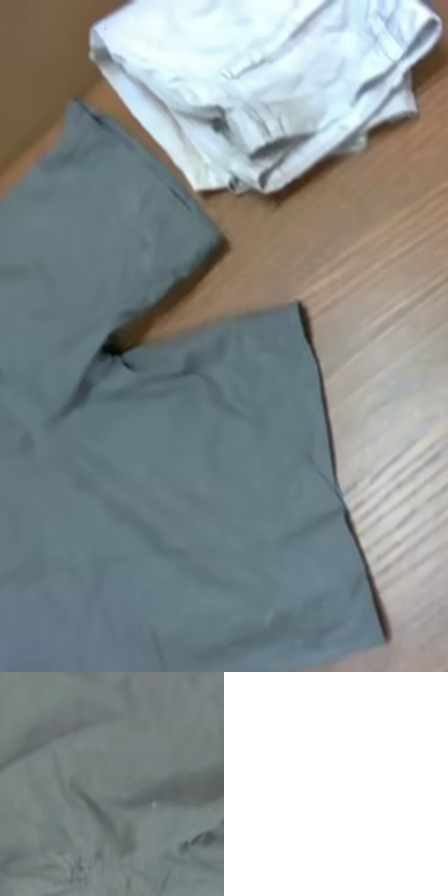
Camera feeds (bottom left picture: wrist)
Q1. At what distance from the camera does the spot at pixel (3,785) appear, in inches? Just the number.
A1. 16.5

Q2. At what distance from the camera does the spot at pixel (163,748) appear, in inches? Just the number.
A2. 19.3

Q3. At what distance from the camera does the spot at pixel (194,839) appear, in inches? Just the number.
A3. 19.2

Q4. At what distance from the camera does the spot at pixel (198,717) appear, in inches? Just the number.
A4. 20.1

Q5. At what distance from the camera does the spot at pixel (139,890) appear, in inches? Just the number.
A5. 18.0

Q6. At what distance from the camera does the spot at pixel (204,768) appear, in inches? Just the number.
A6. 19.9

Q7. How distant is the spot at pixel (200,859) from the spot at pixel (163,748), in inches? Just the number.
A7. 4.6

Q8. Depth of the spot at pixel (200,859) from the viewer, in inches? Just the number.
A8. 19.1

